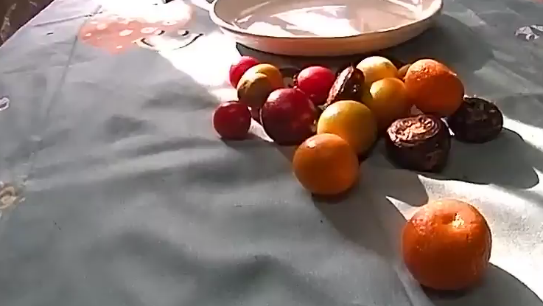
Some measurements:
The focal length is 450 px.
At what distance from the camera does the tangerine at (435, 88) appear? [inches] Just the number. 11.8
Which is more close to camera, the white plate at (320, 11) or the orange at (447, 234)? orange
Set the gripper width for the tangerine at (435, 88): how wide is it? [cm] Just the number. 4.5
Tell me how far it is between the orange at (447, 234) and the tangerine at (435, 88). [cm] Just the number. 13.4
